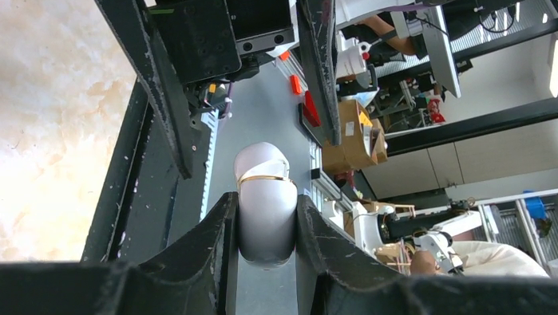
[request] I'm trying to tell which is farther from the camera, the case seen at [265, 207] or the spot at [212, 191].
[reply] spot at [212, 191]
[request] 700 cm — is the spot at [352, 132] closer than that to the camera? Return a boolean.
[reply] true
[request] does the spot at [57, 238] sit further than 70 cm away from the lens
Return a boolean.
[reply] false
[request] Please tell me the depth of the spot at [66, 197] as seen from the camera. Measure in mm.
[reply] 330
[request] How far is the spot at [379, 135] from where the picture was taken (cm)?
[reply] 372.3
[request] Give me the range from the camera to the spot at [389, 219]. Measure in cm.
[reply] 108.2
